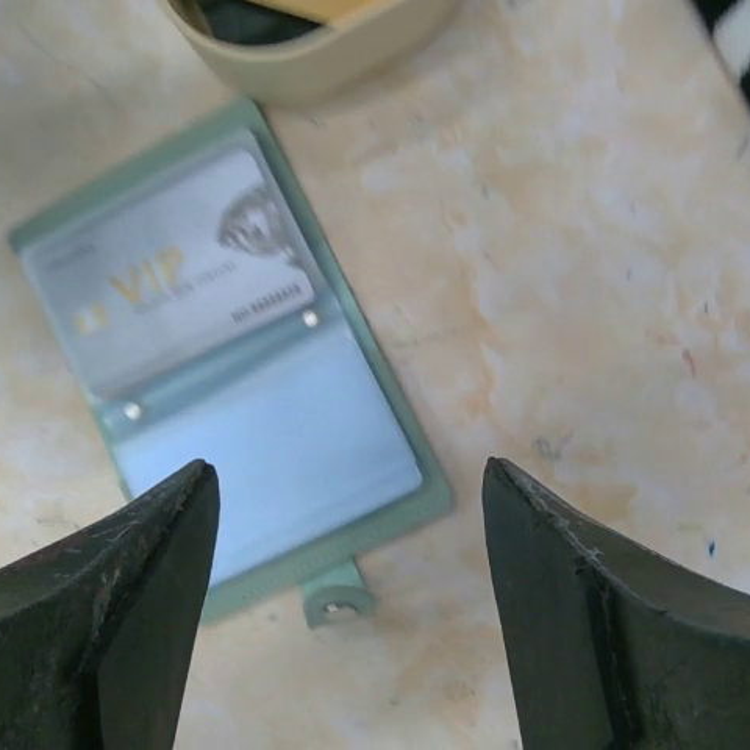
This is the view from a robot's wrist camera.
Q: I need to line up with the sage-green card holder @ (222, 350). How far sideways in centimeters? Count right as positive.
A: -4.5
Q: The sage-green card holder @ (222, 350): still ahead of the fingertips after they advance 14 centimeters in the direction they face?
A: nope
